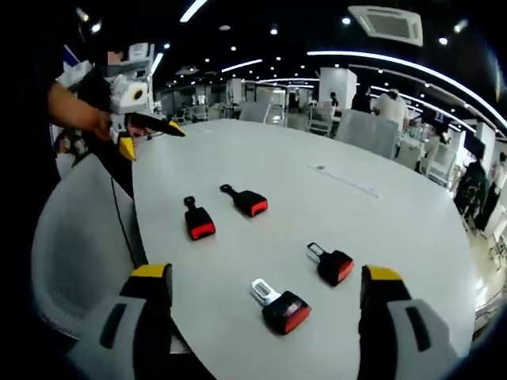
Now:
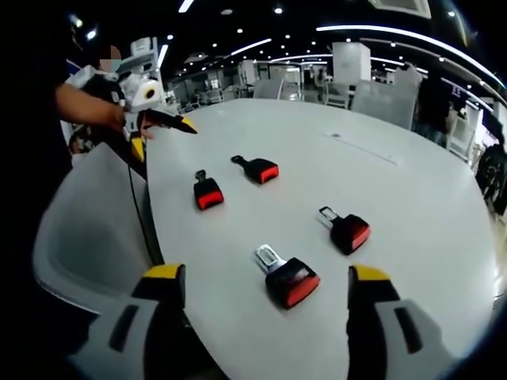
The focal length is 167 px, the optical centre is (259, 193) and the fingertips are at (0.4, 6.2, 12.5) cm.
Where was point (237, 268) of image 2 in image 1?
[234, 301]
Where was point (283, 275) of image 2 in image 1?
[279, 307]
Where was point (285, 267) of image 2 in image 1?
[280, 300]
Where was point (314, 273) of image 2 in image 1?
[306, 304]
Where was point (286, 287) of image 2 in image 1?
[283, 317]
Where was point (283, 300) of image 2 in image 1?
[279, 328]
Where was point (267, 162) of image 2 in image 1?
[256, 195]
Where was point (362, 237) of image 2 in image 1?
[346, 270]
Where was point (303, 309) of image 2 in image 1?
[297, 336]
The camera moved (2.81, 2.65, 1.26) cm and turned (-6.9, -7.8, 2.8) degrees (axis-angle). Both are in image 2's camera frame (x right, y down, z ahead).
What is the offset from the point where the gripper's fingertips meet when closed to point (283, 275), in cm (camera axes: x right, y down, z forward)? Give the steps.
In image 1: (279, 307)
Lens distortion: too large to triangulate
Estimated depth ≈ 16.3 cm
Right of the camera ≈ 2.7 cm
Down from the camera ≈ 8.8 cm
Offset = (right, down, depth) − fingertips = (2.7, 8.8, 16.3) − (0.4, 6.2, 12.5) = (2.3, 2.6, 3.8) cm
Is that point where the fingertips would close? no
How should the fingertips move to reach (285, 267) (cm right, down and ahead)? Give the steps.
In image 1: (280, 300)
Lens distortion: too large to triangulate
Estimated depth ≈ 17.1 cm
Right of the camera ≈ 2.9 cm
Down from the camera ≈ 8.2 cm
Offset = (right, down, depth) − fingertips = (2.9, 8.2, 17.1) − (0.4, 6.2, 12.5) = (2.5, 2.0, 4.6) cm
Is that point where the fingertips would close? no
